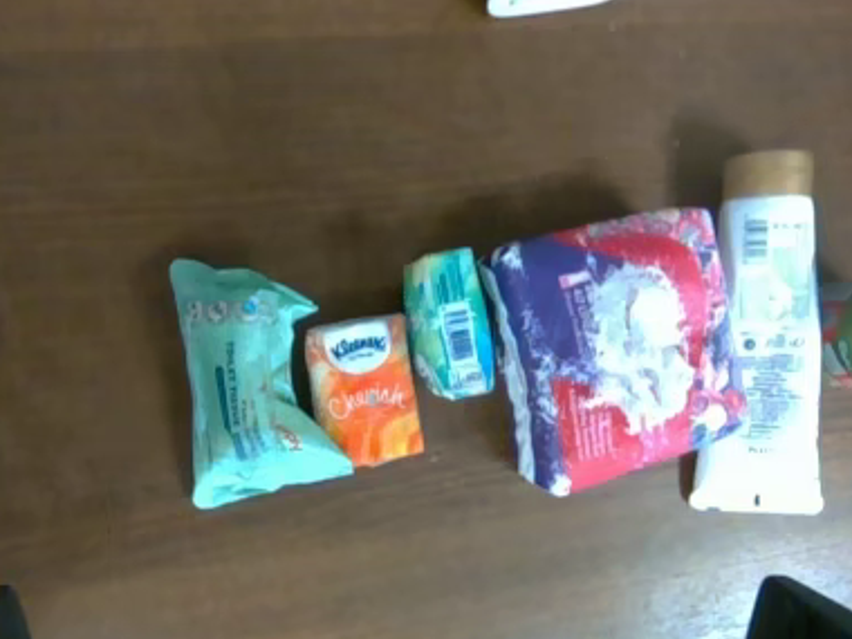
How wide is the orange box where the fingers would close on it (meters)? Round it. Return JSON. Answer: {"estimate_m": 0.05}
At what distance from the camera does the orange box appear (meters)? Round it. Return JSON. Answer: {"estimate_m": 0.38}
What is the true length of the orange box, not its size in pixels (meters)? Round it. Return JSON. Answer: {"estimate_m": 0.08}
